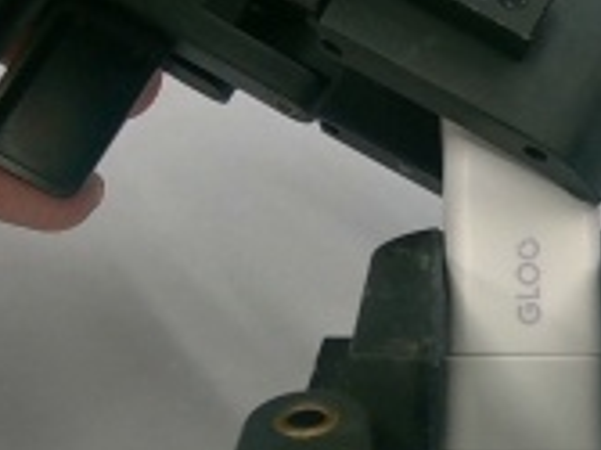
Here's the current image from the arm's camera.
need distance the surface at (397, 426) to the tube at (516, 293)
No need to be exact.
The distance of the surface at (397, 426) from the tube at (516, 293) is about 2cm.
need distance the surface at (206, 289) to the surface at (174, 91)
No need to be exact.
The distance of the surface at (206, 289) from the surface at (174, 91) is about 10cm.
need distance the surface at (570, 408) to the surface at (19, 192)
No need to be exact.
The distance of the surface at (570, 408) from the surface at (19, 192) is about 9cm.
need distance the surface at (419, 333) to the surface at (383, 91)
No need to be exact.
The distance of the surface at (419, 333) from the surface at (383, 91) is about 6cm.
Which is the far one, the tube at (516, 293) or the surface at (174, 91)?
Seen from the camera, of the tube at (516, 293) and the surface at (174, 91) the further one is the surface at (174, 91).
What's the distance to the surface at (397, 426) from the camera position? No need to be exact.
In camera coordinates, the surface at (397, 426) has a depth of 7cm.
